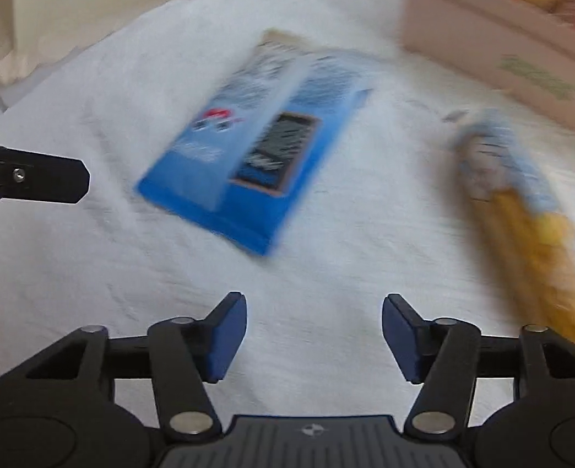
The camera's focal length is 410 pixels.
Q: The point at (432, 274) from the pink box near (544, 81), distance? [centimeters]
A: About 15.3 cm.
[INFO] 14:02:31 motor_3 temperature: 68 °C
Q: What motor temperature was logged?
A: 68 °C
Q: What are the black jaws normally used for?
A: gripping objects
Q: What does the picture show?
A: A blurry view past black gripper parts of a blue packet, a yellow and blue item and a pinkish-tan object on a white surface.
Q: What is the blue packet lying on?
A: a white cloth-like surface
